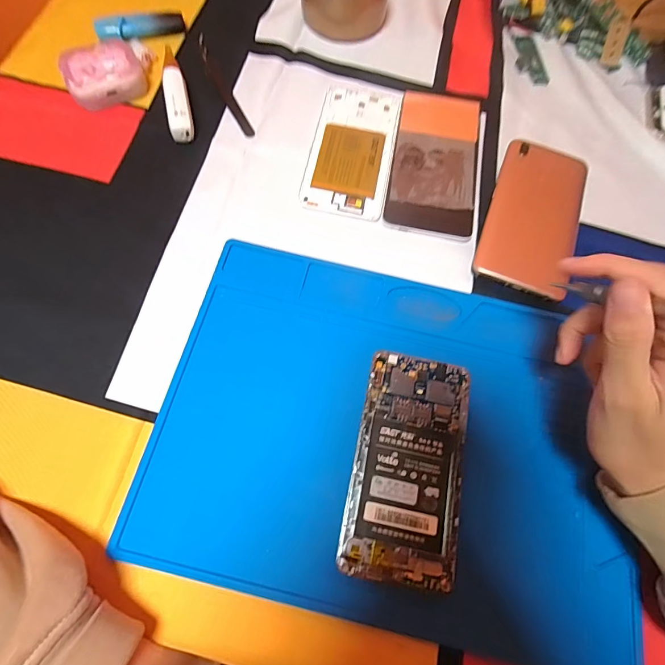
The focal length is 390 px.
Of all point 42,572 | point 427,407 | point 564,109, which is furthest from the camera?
point 564,109

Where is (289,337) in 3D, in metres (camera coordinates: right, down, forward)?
(-0.033, 0.004, 0.294)

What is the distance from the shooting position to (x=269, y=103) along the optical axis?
0.367 metres

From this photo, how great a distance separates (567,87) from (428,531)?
1.450 feet

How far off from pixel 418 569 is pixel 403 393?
10.6 cm

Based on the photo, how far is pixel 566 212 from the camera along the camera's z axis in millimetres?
333

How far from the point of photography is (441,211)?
32.3 centimetres

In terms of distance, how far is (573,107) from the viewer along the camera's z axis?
1.268 feet

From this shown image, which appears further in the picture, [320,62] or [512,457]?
[320,62]

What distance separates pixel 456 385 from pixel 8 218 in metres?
0.412

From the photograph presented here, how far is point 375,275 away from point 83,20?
0.425 metres

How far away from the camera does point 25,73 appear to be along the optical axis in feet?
1.207

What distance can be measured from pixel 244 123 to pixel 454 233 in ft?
0.704

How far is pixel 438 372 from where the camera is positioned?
274 millimetres

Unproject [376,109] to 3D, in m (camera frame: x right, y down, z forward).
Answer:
(0.042, -0.211, 0.367)

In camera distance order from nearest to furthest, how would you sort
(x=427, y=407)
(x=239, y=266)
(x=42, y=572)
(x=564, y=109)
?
1. (x=42, y=572)
2. (x=427, y=407)
3. (x=239, y=266)
4. (x=564, y=109)

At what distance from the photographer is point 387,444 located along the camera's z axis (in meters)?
0.258

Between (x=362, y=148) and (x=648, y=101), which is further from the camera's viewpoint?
(x=648, y=101)

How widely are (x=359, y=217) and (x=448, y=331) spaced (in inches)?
4.69

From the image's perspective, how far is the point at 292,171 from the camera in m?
0.335

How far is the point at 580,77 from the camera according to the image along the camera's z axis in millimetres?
402

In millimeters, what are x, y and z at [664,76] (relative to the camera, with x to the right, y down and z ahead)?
(343, -264, 401)

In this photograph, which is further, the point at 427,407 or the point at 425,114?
the point at 425,114
